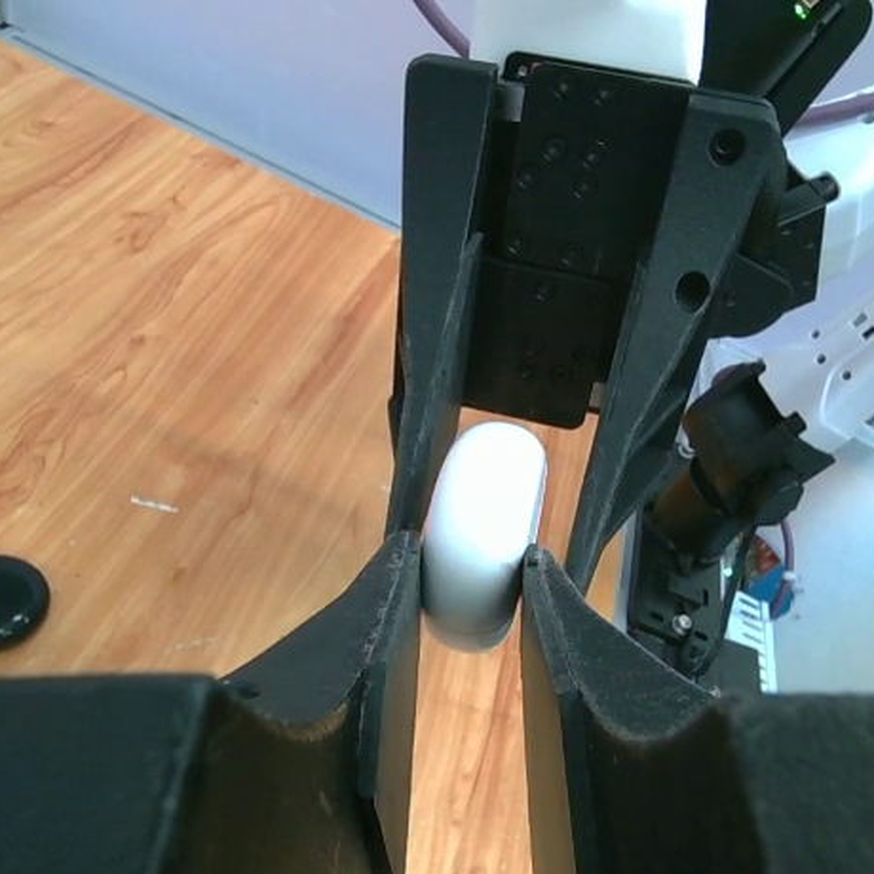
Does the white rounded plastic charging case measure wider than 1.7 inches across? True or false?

false

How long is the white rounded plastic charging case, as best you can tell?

1.8 inches

